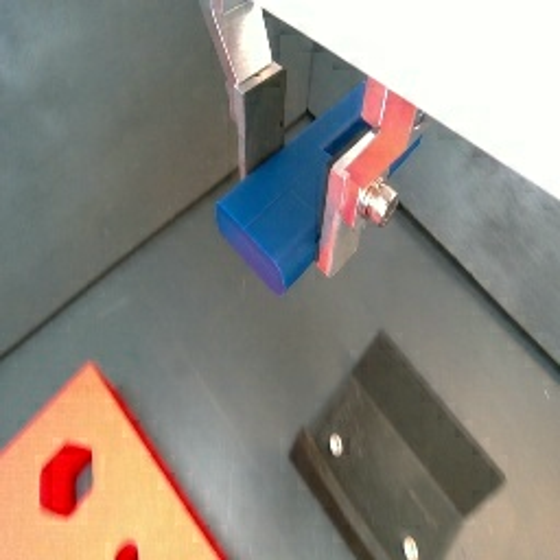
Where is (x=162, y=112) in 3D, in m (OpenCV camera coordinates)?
(-0.107, -0.124, 0.331)

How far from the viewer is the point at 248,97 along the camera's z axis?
132 mm

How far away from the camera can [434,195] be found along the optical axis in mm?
354

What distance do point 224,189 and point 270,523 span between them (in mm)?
251

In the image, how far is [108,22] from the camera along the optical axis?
0.972 feet

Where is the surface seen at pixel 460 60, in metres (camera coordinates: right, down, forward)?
(0.036, -0.032, 0.065)

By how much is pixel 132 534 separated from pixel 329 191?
0.202 meters

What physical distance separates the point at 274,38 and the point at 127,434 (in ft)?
1.096

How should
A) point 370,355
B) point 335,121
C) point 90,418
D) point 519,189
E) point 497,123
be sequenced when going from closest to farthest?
point 497,123, point 335,121, point 90,418, point 370,355, point 519,189

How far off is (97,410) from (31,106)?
195 mm

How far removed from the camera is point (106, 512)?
0.216m

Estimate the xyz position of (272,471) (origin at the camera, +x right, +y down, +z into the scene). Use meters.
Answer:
(-0.001, 0.115, 0.276)

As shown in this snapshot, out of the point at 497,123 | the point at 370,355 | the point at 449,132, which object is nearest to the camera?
the point at 497,123

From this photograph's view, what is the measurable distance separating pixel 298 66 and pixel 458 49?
1.223 ft

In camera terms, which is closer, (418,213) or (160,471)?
(160,471)

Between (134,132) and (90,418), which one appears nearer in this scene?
(90,418)

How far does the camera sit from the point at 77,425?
0.768 ft

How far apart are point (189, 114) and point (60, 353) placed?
20.8 centimetres

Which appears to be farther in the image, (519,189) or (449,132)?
(449,132)

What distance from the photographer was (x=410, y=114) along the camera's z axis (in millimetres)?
97

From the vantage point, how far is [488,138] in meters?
0.067

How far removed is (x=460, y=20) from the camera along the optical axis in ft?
0.206

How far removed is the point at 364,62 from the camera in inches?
3.11
